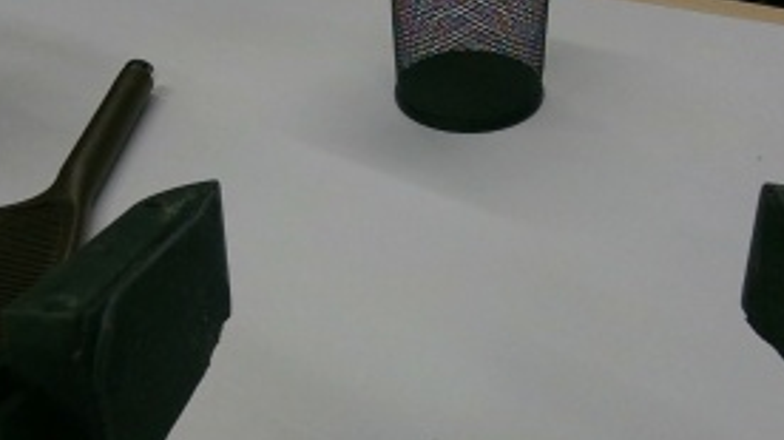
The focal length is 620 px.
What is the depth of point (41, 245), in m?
0.245
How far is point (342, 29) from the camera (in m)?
0.423
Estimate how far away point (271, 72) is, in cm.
37.8
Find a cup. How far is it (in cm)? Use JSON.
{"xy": [478, 66], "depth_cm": 29.7}
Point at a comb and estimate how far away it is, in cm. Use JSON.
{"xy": [26, 234], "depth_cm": 25.1}
